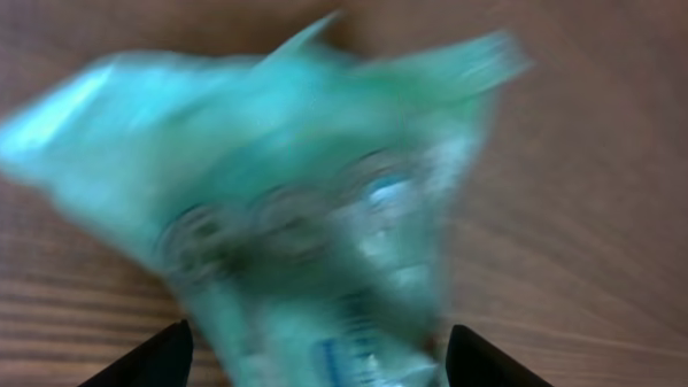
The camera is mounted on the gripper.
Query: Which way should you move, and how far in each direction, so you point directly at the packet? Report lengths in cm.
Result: left: 1.4 centimeters; up: 4.2 centimeters
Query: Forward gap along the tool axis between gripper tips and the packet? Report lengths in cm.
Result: 1.1 centimeters
